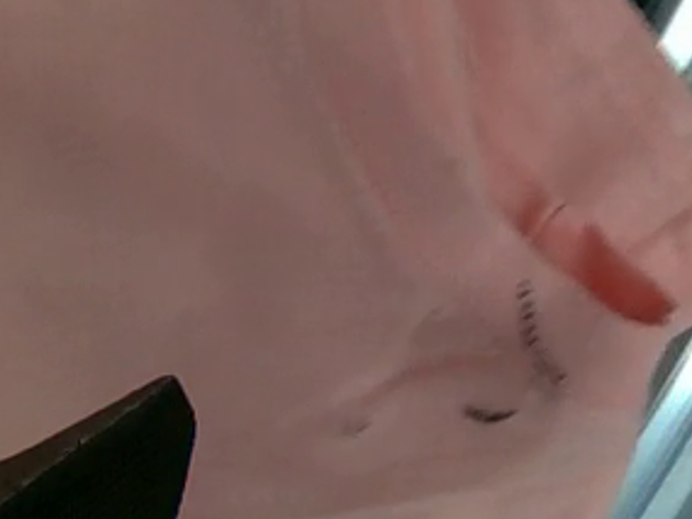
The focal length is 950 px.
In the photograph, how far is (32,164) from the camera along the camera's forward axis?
0.719ft

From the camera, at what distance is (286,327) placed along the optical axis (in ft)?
0.748

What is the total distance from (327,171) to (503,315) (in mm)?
53

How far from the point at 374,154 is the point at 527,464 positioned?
85 millimetres

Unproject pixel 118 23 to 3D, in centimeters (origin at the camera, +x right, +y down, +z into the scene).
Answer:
(-4.8, -5.0, 21.3)

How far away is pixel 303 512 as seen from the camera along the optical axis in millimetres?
238

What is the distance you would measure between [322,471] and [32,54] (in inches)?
4.54

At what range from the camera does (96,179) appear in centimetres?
22.1

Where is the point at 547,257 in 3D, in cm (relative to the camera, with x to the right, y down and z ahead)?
(4.7, -0.1, 21.8)

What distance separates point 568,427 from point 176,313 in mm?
97

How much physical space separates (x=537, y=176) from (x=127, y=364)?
0.344ft

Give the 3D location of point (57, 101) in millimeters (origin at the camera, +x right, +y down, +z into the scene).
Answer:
(-61, -34, 216)

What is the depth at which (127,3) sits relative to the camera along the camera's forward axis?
0.696 feet

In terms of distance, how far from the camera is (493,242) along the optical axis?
220 mm

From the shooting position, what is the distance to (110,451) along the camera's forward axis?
0.121 meters

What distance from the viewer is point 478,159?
0.219 metres

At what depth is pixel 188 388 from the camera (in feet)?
0.759

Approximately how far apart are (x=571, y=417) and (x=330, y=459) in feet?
0.197
